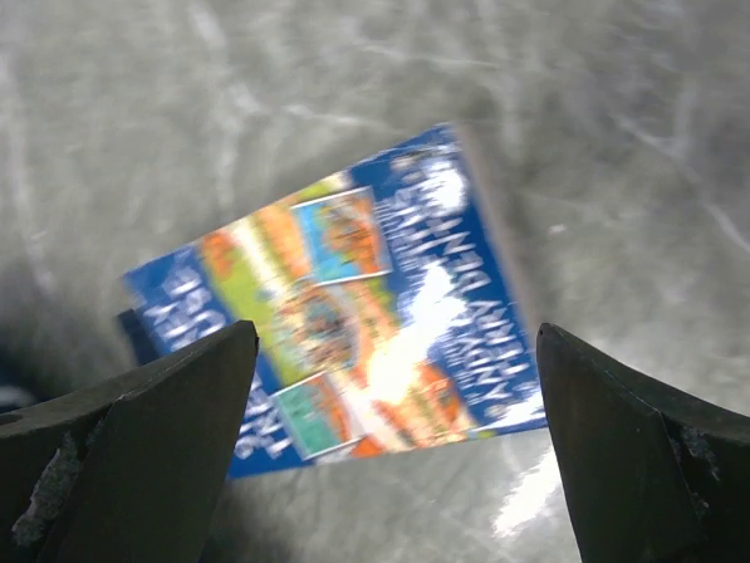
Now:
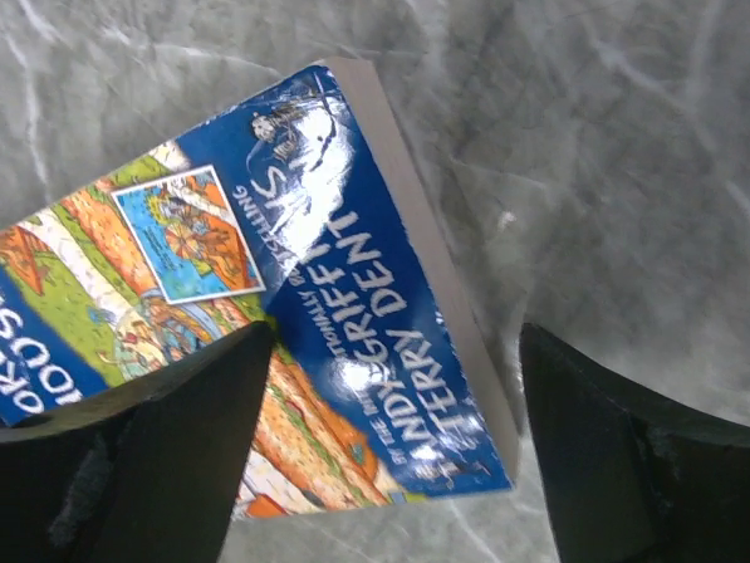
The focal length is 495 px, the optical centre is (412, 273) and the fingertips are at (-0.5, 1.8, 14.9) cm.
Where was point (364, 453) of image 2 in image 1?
[448, 396]
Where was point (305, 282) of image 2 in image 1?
[418, 267]
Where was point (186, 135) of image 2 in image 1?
[354, 167]
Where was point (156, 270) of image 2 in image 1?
[311, 261]
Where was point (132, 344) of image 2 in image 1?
[283, 317]
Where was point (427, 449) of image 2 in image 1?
[496, 391]
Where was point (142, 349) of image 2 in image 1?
[290, 321]
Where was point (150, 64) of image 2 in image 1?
[314, 128]
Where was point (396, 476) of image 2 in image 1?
[470, 414]
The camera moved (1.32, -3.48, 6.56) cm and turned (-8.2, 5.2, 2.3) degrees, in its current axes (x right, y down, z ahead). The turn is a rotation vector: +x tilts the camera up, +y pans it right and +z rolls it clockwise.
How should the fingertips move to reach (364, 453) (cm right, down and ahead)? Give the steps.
In image 1: (448, 396)
Lens distortion: small
With the camera's turn undone = (448, 396) rotated by (8.2, -5.2, -2.3) degrees = (406, 322)
Shift in y = 322 - 453 = -131 px
Pixels from centre = 322 - 273 = 49 px
Depth = (focal length × move down - pixels from centre × move ahead) / shift = (495 × (-3.48) - 49 × 6.56) / (-131) = (-1722.6 - 321.44) / (-131) = -2044.04 / (-131) = 15.6 cm
Right of the camera = (x - centre x) × depth / focal length = (364 - 412) × 15.6 / 495 = -1.5 cm
Down from the camera = (y - centre y) × depth / focal length = (453 - 273) × 15.6 / 495 = 5.7 cm
From the fingertips = (right, down, depth) - fingertips = (-1.5, 5.7, 15.6) - (-0.5, 1.8, 14.9) = (-1.0, 3.9, 0.7) cm
Between the fingers? no
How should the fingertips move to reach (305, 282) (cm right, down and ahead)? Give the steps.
In image 1: (418, 267)
Lens distortion: small
With the camera's turn undone = (418, 267) rotated by (8.2, -5.2, -2.3) degrees = (371, 196)
Shift in y = 196 - 282 = -86 px
Pixels from centre = 196 - 273 = -77 px
Depth = (focal length × move down - pixels from centre × move ahead) / shift = (495 × (-3.48) - (-77) × 6.56) / (-86) = (-1722.6 - (-505.12)) / (-86) = -1217.48 / (-86) = 14.2 cm
Right of the camera = (x - centre x) × depth / focal length = (305 - 412) × 14.2 / 495 = -3.1 cm
Down from the camera = (y - centre y) × depth / focal length = (282 - 273) × 14.2 / 495 = 0.3 cm
From the fingertips = (right, down, depth) - fingertips = (-3.1, 0.3, 14.2) - (-0.5, 1.8, 14.9) = (-2.6, -1.5, -0.7) cm
Between the fingers? maybe
